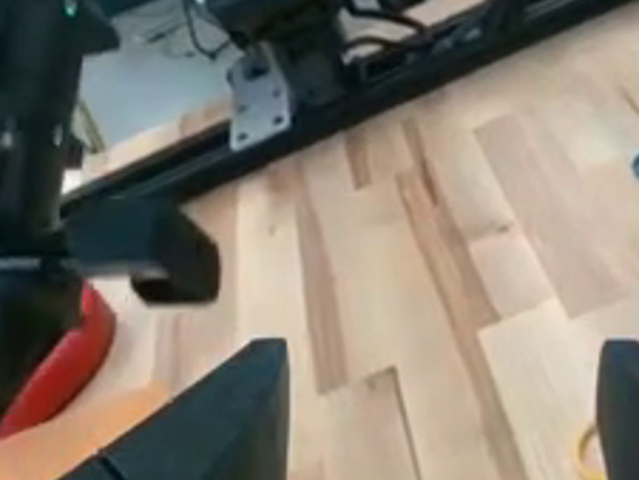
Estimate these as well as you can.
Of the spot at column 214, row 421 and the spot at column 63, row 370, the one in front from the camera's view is the spot at column 214, row 421.
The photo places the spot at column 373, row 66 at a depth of 71.3 centimetres.
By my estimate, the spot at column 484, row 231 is 51.8 centimetres from the camera.
